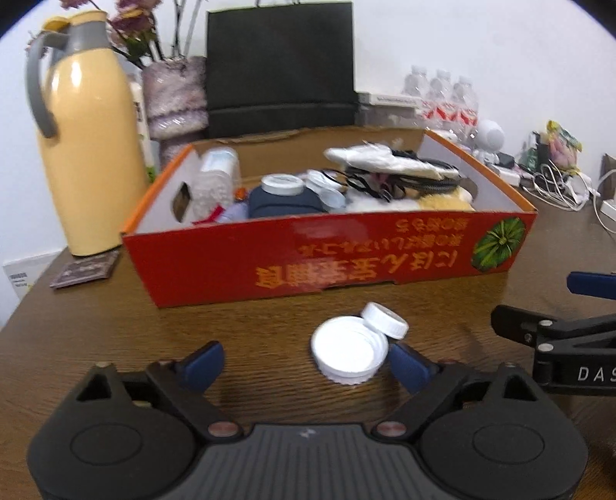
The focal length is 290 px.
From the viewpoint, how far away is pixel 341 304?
0.204 metres

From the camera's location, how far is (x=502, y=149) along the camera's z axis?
579 millimetres

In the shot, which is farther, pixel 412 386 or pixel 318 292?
pixel 318 292

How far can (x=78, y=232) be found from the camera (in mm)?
256

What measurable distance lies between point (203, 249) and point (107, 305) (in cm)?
12.5

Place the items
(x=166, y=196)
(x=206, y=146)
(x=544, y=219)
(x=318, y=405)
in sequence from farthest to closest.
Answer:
(x=544, y=219)
(x=206, y=146)
(x=166, y=196)
(x=318, y=405)

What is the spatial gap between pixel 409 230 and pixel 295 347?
10.6 cm

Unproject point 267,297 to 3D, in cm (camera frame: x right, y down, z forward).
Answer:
(-3.0, 1.5, 21.0)

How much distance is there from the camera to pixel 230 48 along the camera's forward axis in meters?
0.348

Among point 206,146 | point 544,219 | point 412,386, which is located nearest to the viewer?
point 412,386

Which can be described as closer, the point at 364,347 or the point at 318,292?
the point at 364,347

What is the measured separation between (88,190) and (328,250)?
0.903ft

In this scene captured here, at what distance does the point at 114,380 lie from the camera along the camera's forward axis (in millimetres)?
74

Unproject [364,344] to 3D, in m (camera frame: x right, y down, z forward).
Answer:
(0.031, 0.037, 0.155)

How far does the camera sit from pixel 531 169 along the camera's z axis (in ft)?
1.851

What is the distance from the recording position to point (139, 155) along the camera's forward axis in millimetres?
286

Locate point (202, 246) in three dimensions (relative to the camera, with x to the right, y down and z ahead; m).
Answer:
(-0.065, -0.020, 0.168)

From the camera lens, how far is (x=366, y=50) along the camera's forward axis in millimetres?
444

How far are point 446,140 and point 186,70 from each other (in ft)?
1.387

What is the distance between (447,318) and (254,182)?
0.949ft

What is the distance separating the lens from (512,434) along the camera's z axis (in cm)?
4.7

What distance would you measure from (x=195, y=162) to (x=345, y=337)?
11.34 inches

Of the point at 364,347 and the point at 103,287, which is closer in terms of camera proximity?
the point at 364,347
